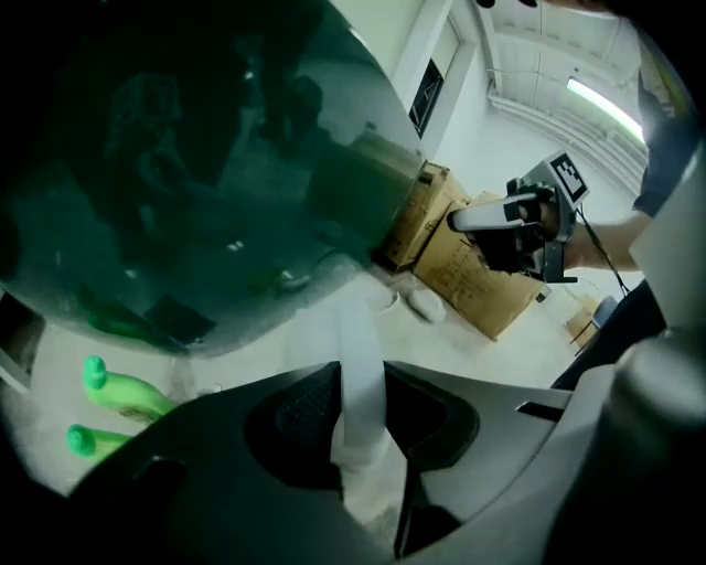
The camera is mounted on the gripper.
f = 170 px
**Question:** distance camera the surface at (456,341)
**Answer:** 59.6 cm.

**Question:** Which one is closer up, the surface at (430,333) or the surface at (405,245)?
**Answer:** The surface at (430,333).

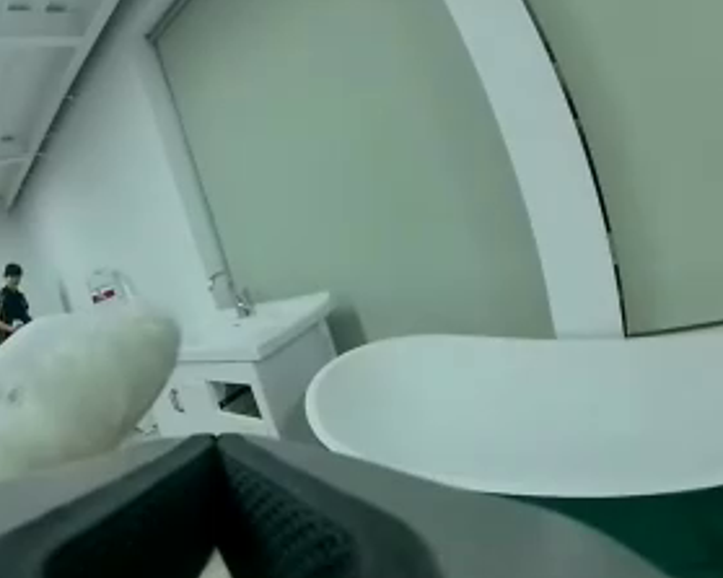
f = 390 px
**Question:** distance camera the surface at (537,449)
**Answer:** 124.0 cm.

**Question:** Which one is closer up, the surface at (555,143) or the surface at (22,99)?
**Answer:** The surface at (555,143).

